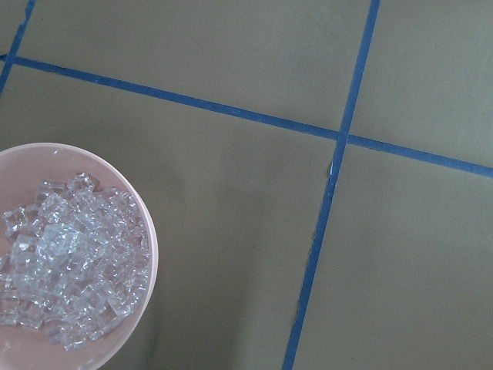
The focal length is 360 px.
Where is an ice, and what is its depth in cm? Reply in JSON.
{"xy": [74, 269], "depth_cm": 34.1}
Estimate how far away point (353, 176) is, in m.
0.384
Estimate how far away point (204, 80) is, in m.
0.409
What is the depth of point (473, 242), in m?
0.367
